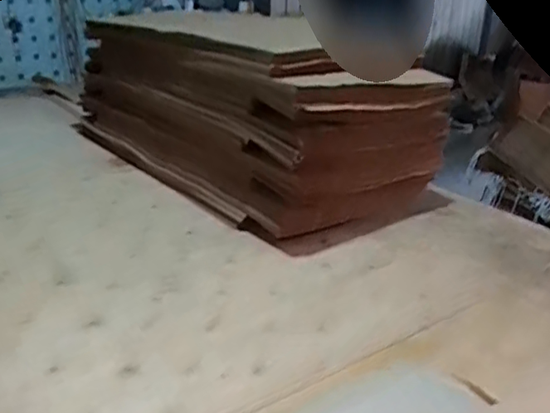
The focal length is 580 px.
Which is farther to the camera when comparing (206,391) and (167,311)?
(167,311)

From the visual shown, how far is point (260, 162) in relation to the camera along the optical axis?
3.018 ft

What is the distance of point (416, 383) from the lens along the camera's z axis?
2.056ft

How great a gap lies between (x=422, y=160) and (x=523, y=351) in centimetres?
40.7

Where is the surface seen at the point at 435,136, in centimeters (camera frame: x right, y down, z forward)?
(27.8, -12.1, 99.9)

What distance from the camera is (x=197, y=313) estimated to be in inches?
29.16

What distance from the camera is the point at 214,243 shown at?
3.146 ft

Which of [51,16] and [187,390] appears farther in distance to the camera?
[51,16]

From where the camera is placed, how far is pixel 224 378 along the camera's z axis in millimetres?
633

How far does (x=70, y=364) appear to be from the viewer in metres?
0.649

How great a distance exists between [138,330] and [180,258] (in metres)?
0.216

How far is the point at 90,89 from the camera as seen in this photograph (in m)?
1.203

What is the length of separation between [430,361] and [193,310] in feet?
0.979

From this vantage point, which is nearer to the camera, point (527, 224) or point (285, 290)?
point (285, 290)

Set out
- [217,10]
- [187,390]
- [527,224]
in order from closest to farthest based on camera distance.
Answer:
[187,390], [527,224], [217,10]

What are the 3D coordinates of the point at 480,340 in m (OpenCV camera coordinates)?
(0.252, 0.164, 0.708)

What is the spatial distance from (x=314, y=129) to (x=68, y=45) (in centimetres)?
133.8

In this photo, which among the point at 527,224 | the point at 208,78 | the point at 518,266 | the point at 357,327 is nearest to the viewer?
the point at 357,327

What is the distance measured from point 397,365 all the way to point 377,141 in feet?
1.316

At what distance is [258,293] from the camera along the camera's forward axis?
2.582 feet

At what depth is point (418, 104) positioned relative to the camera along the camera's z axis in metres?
0.954

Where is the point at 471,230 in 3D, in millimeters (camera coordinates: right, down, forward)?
(339, 41, 997)

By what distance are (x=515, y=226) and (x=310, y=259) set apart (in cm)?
38.9
